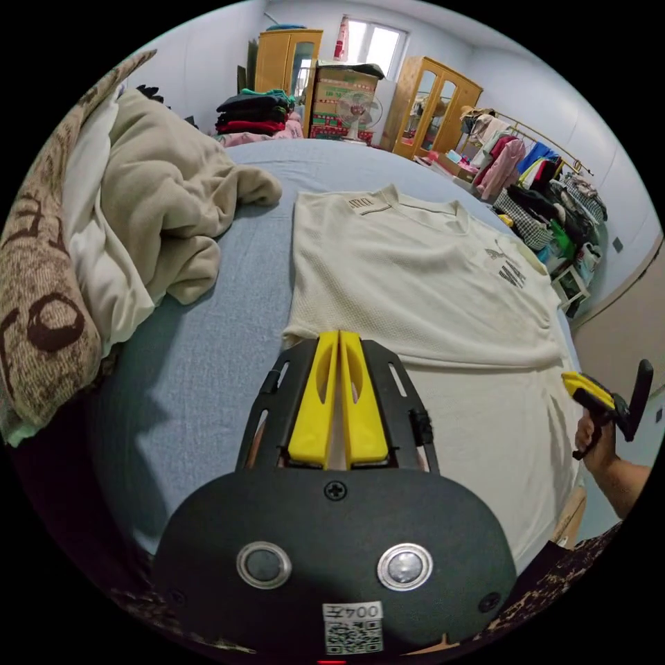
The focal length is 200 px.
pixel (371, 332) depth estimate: 19 cm
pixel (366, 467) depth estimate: 6 cm
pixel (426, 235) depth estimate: 29 cm
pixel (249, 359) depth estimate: 17 cm
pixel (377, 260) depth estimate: 24 cm
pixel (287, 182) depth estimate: 31 cm
